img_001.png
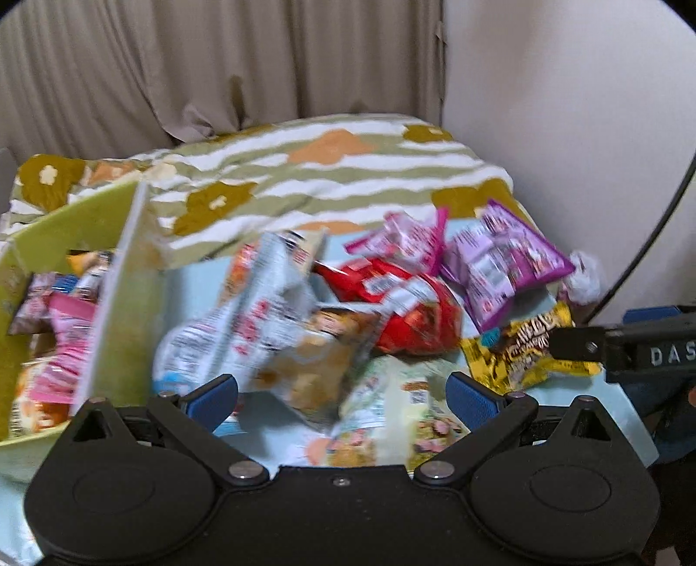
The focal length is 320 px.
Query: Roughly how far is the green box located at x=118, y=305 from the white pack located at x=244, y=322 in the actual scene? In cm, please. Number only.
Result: 10.1
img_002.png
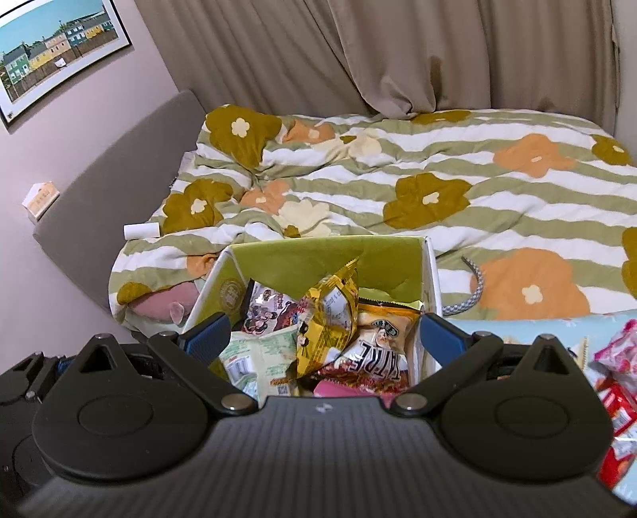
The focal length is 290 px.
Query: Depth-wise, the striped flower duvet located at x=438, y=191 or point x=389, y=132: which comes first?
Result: striped flower duvet located at x=438, y=191
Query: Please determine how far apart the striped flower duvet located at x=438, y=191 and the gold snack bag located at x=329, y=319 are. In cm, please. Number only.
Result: 61.7
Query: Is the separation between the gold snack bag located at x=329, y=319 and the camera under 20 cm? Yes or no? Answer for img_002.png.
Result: No.
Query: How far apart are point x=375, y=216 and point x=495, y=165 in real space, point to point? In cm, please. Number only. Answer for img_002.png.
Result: 40.9
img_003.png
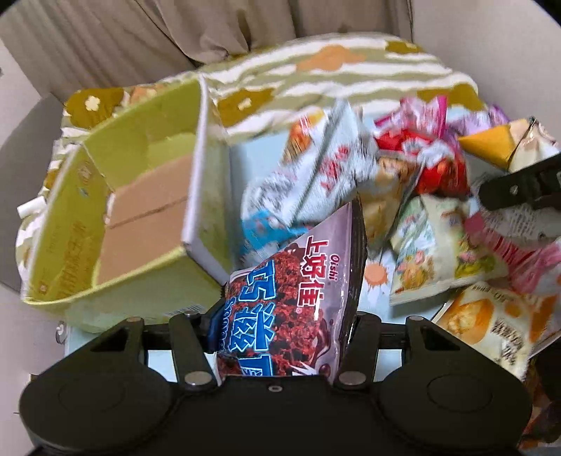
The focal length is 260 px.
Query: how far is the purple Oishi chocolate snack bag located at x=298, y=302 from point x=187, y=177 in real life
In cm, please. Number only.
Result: 32.8
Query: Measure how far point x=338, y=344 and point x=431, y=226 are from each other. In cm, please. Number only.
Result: 14.7
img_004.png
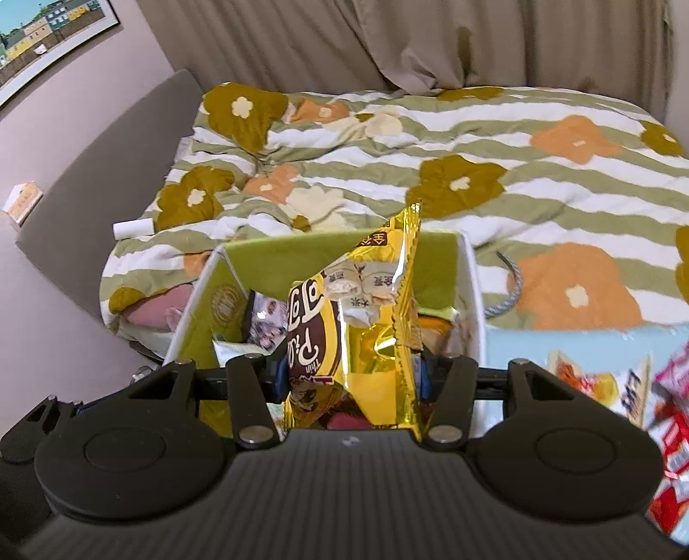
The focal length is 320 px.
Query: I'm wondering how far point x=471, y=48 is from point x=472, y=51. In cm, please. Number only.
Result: 1.4
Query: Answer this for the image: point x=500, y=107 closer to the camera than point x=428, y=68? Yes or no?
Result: Yes.
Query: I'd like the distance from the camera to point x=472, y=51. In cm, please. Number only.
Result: 86.9
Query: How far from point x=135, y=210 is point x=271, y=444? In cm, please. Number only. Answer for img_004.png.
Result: 119.7
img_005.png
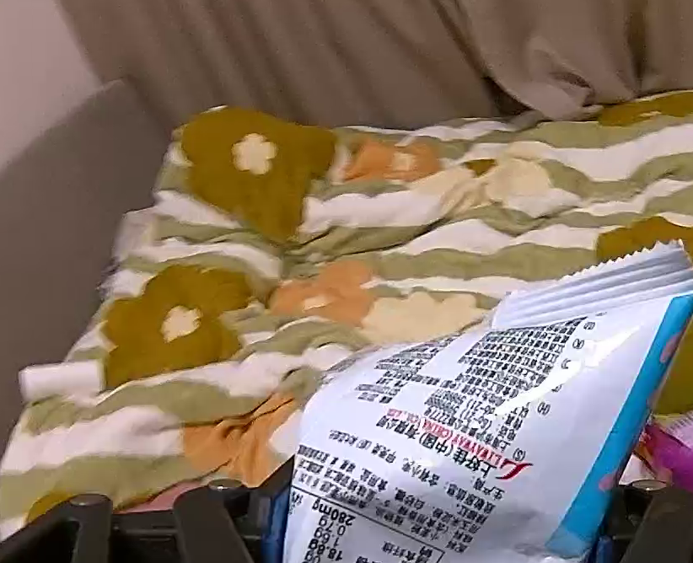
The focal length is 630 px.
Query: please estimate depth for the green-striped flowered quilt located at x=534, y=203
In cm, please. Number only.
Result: 99.8
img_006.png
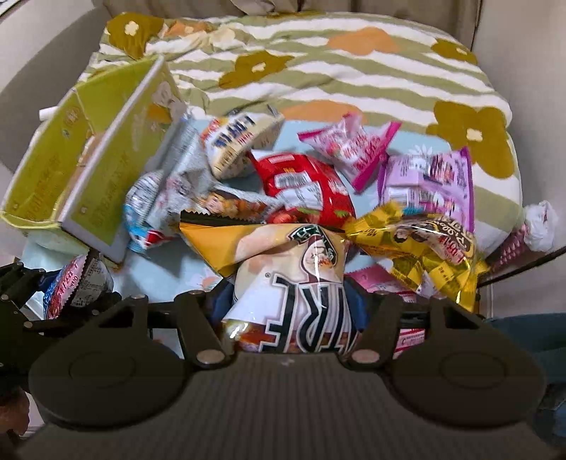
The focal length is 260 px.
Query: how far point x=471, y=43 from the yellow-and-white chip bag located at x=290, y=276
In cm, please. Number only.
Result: 148.1
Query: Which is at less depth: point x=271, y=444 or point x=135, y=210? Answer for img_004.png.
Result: point x=271, y=444
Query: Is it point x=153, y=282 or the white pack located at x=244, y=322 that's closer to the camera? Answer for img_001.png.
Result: white pack located at x=244, y=322
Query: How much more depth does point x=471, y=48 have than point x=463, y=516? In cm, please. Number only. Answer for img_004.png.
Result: 82.1
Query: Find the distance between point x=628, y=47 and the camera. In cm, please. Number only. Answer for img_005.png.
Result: 116.0
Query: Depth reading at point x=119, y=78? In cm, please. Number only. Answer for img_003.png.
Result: 107.8
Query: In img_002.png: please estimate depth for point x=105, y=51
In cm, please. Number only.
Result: 84.4
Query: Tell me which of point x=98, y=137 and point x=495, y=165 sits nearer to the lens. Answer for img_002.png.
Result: point x=495, y=165
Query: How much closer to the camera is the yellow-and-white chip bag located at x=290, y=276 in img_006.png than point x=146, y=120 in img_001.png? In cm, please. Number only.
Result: 93.3
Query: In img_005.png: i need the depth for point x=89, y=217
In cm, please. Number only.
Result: 126.5
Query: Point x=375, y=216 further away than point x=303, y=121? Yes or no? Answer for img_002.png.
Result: No.
